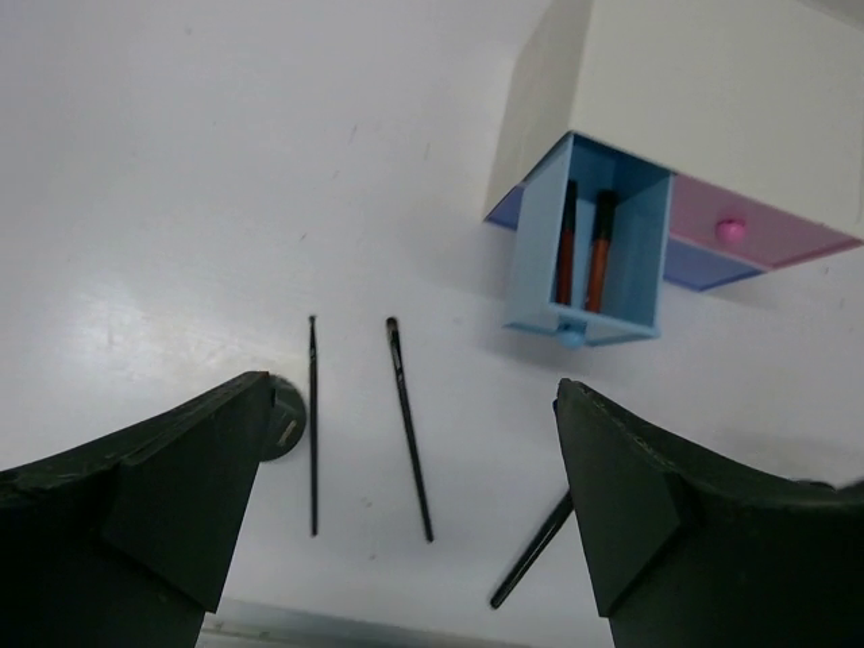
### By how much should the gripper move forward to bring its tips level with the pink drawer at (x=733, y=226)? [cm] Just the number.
21.1

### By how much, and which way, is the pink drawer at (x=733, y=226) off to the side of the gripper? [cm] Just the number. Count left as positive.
-21.6

